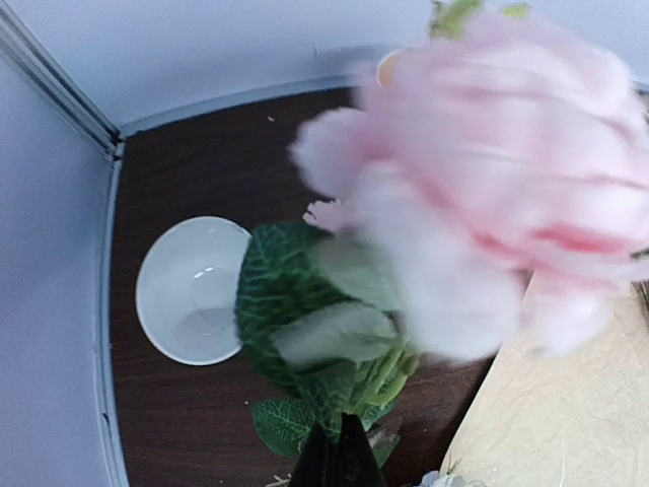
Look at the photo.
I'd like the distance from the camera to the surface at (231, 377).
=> Somewhere near 288 millimetres.
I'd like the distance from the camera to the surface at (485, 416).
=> Somewhere near 263 millimetres.
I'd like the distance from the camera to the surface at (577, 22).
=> Somewhere near 297 millimetres.
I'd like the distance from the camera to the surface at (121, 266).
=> Somewhere near 326 millimetres.
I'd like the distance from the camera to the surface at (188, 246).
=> Somewhere near 269 millimetres.
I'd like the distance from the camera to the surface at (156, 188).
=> Somewhere near 351 millimetres.
